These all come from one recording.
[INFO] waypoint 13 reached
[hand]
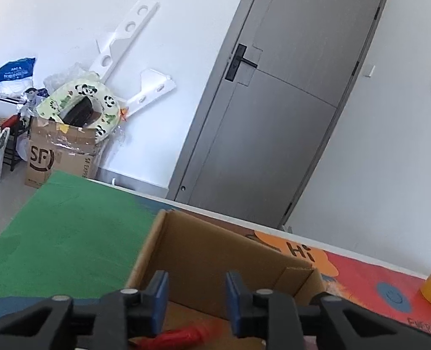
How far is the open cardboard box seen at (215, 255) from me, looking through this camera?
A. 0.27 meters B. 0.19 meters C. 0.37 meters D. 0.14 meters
A
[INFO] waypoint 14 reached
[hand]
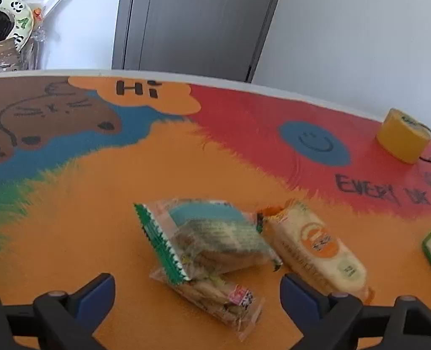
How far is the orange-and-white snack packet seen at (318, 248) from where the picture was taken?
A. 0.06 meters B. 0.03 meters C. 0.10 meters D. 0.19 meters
D
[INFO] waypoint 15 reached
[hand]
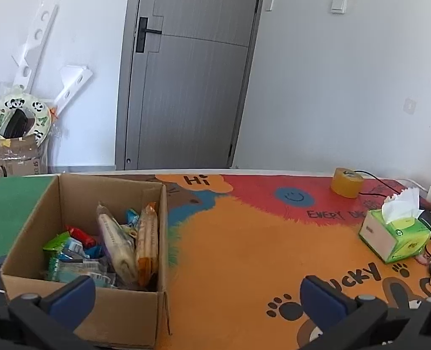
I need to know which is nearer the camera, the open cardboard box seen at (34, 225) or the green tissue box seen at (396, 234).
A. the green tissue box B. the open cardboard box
B
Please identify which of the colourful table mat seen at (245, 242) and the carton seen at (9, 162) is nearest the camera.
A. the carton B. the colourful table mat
B
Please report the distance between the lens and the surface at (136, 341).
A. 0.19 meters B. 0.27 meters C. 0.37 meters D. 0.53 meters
B
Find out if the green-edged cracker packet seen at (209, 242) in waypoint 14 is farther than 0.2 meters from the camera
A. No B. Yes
A
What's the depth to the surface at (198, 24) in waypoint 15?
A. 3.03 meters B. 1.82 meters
B
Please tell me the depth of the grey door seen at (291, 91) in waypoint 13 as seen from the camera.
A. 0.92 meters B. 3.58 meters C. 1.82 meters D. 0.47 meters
C
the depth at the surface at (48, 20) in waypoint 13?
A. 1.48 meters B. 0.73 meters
A
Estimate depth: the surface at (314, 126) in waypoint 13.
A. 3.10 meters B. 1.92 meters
B
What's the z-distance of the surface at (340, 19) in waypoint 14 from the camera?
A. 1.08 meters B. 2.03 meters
A
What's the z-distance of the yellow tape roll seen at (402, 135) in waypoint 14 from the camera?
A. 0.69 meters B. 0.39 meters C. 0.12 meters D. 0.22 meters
B
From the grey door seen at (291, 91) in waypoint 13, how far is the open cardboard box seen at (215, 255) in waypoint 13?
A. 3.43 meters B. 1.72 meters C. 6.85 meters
B
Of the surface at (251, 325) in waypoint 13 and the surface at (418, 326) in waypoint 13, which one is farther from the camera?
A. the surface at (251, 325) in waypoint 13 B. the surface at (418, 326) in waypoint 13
B
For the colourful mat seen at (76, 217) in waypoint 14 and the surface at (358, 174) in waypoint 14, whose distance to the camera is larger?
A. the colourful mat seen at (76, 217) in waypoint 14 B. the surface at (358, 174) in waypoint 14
B
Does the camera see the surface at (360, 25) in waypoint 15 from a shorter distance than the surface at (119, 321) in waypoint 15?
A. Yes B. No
B
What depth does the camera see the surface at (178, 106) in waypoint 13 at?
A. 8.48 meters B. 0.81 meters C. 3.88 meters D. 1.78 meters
D
